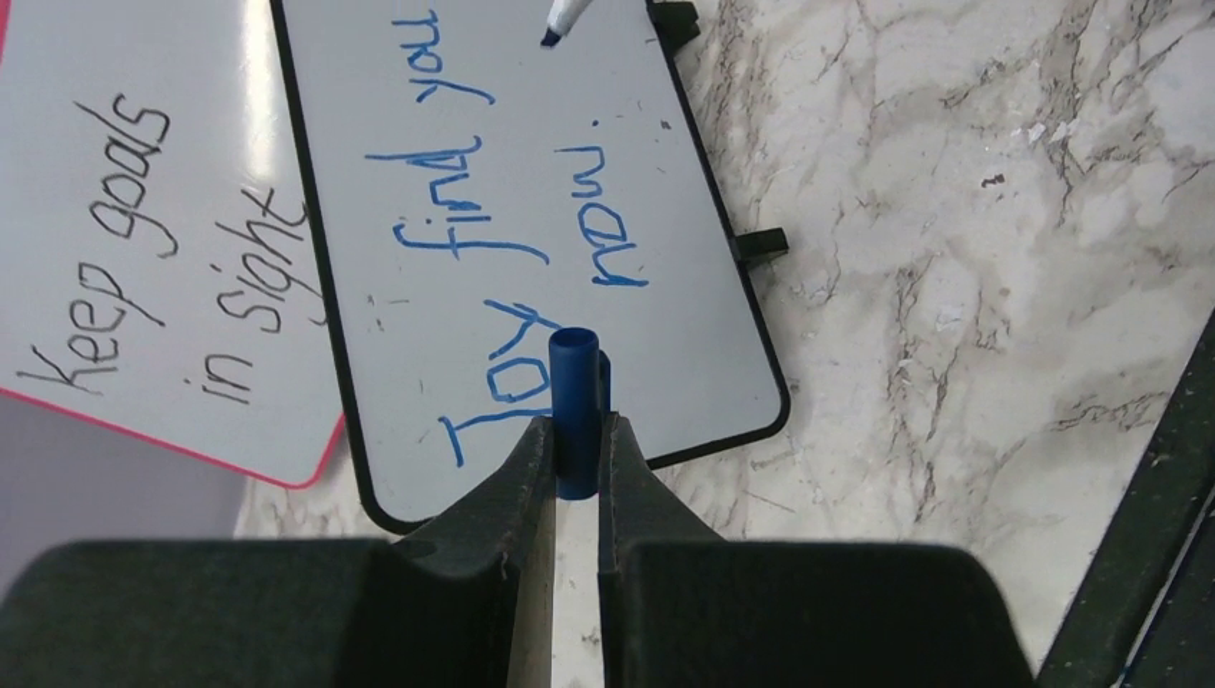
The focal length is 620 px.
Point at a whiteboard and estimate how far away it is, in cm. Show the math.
Pixel: (512, 199)
Endpoints: (321, 267), (714, 194)
Span in pixels = √((714 − 321)² + (267 − 194)²) = 400 px
True span ≈ 20.5 cm
Distance = focal length × true span ÷ span in pixels = 620 × 20.5 ÷ 400 = 31.8 cm
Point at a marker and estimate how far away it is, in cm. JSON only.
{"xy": [559, 32], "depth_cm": 11.1}
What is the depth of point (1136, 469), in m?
0.26
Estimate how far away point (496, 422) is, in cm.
27.2
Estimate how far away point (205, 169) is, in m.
0.45
